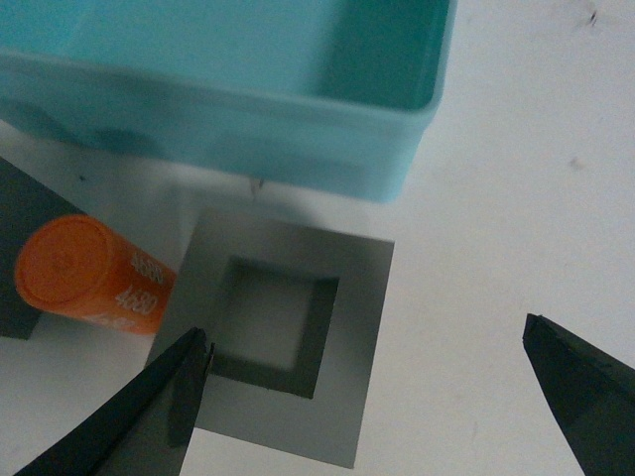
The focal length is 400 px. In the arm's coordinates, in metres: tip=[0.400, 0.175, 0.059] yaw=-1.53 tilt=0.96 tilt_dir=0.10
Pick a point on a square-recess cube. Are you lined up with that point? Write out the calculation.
Square-recess cube: at (352, 297)
Going straight down, the gripper lands at: (349, 360)
Offset right in the picture ≈ 0.002 m
Offset up in the picture ≈ 0.024 m
Picture right, in the arm's axes = (cos(yaw), sin(yaw)) = (cos(-1.53), sin(-1.53)) = (0.041, -0.999)
Picture up, in the arm's axes = (-sin(yaw), cos(yaw)) = (0.999, 0.041)
Move = offset right × picture right + offset up × picture up = 0.002 × (0.041, -0.999) + 0.024 × (0.999, 0.041) = (0.024, -0.001) m
Target = tip + move = (0.400, 0.175) + (0.024, -0.001) = (0.424, 0.174) m
Distance to move = √(0.024² + (-0.001)²) = 0.024 m
Lined up (within 0.02 m)? 0.024 ≥ 0.02, so no
